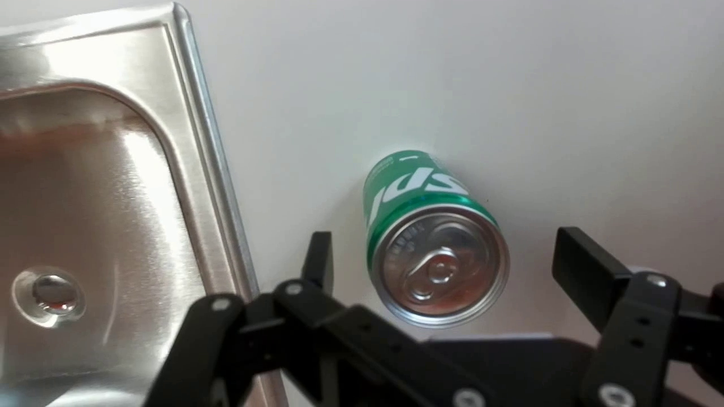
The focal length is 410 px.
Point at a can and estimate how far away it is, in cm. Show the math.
Pixel: (438, 258)
Edges: (367, 264), (488, 211)
Size in pixels = √((488 − 367)² + (264 − 211)²) = 132 px
True size ≈ 5.5 cm
Distance = focal length × true size / size in pixels = 410 × 5.5 / 132 = 17.1 cm
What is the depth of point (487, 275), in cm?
18.0
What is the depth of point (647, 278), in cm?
11.9
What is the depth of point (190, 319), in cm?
10.3
